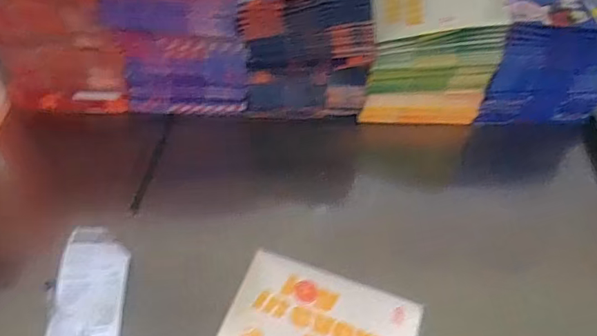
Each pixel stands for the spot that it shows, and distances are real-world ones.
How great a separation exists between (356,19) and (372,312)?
344 millimetres

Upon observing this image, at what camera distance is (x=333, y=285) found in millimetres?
501

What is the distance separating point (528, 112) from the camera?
2.331 feet

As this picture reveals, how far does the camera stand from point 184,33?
2.016 feet

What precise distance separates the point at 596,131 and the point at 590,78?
8.5 cm

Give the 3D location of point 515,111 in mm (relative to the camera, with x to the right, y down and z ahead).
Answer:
(303, -79, 707)

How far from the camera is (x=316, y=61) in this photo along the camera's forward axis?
0.66 m

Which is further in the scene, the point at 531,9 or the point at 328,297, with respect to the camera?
the point at 531,9

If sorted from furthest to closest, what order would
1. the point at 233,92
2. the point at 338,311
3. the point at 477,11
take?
the point at 233,92
the point at 477,11
the point at 338,311

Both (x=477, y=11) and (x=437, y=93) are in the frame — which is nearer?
(x=477, y=11)

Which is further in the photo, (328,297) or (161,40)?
(161,40)

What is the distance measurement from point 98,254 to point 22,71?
0.29 m

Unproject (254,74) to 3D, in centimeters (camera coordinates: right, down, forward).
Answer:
(-6.0, -12.8, 67.6)

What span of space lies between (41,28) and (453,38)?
0.52 metres

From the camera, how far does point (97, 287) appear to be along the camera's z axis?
56.0 centimetres

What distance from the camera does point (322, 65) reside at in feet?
2.16

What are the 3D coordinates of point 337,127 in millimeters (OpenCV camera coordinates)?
(58, -60, 745)

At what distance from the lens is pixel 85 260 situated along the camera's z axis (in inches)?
22.68

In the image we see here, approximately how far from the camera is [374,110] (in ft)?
2.34

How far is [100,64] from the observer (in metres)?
0.67

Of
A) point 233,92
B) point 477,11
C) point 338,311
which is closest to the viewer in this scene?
point 338,311

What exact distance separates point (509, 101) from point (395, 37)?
198 millimetres

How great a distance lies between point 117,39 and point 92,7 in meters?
0.05
